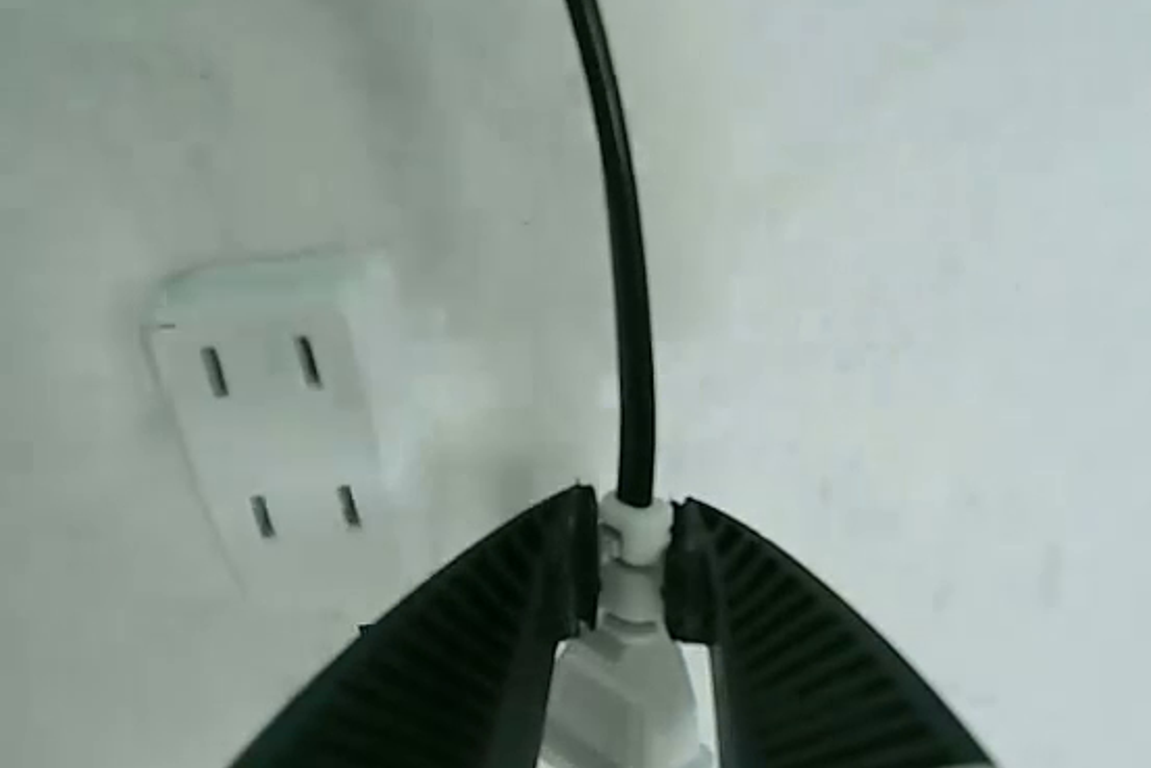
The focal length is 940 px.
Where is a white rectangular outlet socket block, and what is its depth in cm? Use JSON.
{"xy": [271, 429], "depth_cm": 14.8}
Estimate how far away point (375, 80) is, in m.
0.134
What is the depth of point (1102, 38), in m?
0.136
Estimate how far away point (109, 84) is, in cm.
13.2
